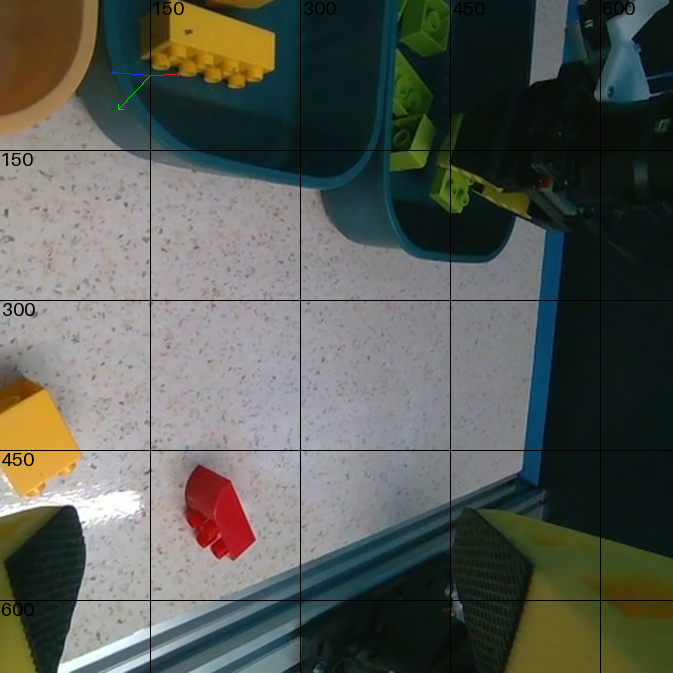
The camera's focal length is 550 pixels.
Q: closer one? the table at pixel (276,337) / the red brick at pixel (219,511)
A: That would be the red brick.
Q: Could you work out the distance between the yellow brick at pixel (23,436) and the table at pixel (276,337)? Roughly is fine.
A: 0.18 metres
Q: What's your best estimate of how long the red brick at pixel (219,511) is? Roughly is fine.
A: It's 0.06 metres long.
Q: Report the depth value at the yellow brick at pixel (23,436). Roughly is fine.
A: 0.23 metres from the camera.
